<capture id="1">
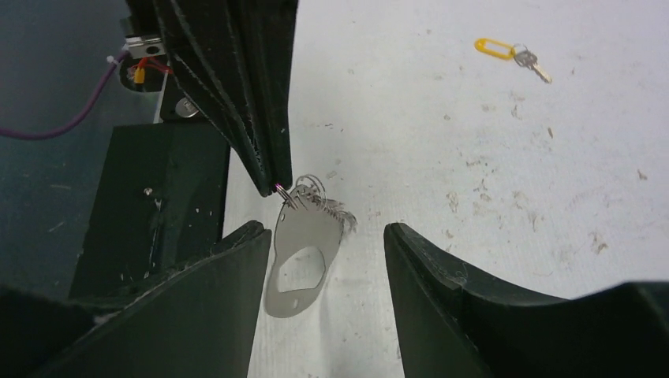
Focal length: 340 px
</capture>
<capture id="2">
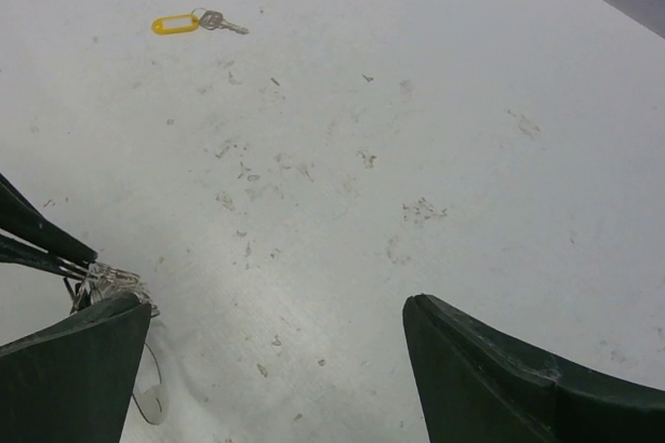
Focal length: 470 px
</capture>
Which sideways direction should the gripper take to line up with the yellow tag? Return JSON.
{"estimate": "left"}
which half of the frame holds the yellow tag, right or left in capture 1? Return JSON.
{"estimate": "right"}
